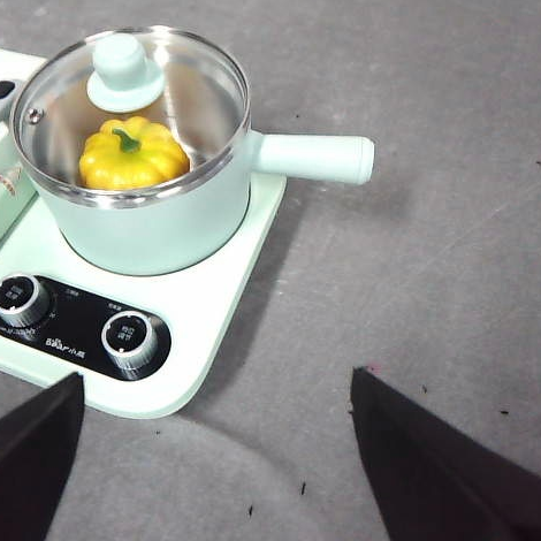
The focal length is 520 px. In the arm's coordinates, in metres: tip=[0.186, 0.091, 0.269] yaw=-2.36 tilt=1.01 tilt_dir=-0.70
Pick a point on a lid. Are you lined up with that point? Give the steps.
Lid: pixel (136, 107)
Where the gripper would land if it went straight down: below the picture
Offset right in the picture ~ -0.060 m
Offset up in the picture ~ 0.215 m
Picture right, in the arm's axes = (cos(yaw), sin(yaw)) = (cos(-2.36), sin(-2.36)) = (-0.710, -0.704)
Picture up, in the arm's axes = (-sin(yaw), cos(yaw)) = (0.704, -0.710)
Move = offset right * picture right + offset up * picture up = -0.060 * (-0.710, -0.704) + 0.215 * (0.704, -0.710) = (0.194, -0.110) m
Goal = tip + move = (0.186, 0.091) + (0.194, -0.110) = (0.380, -0.019) m
Length of the move = sqrt(0.194**2 + (-0.110)**2) = 0.223 m
Lined up (within 0.02 m)? 0.223 >= 0.02, so no
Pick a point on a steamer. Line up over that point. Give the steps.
Steamer: pixel (155, 225)
Where the gripper would land if it went straight down: below the picture
Offset right in the picture ~ -0.054 m
Offset up in the picture ~ 0.162 m
Picture right, in the arm's axes = (cos(yaw), sin(yaw)) = (cos(-2.36), sin(-2.36)) = (-0.710, -0.704)
Picture up, in the arm's axes = (-sin(yaw), cos(yaw)) = (0.704, -0.710)
Move = offset right * picture right + offset up * picture up = -0.054 * (-0.710, -0.704) + 0.162 * (0.704, -0.710) = (0.152, -0.077) m
Goal = tip + move = (0.186, 0.091) + (0.152, -0.077) = (0.338, 0.014) m
Length of the move = sqrt(0.152**2 + (-0.077)**2) = 0.170 m
Lined up before the move (within 0.02 m)? 0.170 >= 0.02, so no
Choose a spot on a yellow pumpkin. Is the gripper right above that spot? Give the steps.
Yellow pumpkin: pixel (134, 157)
Where the gripper would land if it went straight down: below the picture
Offset right in the picture ~ -0.076 m
Offset up in the picture ~ 0.230 m
Picture right, in the arm's axes = (cos(yaw), sin(yaw)) = (cos(-2.36), sin(-2.36)) = (-0.710, -0.704)
Picture up, in the arm's axes = (-sin(yaw), cos(yaw)) = (0.704, -0.710)
Move = offset right * picture right + offset up * picture up = -0.076 * (-0.710, -0.704) + 0.230 * (0.704, -0.710) = (0.216, -0.110) m
Goal = tip + move = (0.186, 0.091) + (0.216, -0.110) = (0.402, -0.019) m
Length of the move = sqrt(0.216**2 + (-0.110)**2) = 0.242 m
Lined up (within 0.02 m)? 0.242 >= 0.02, so no
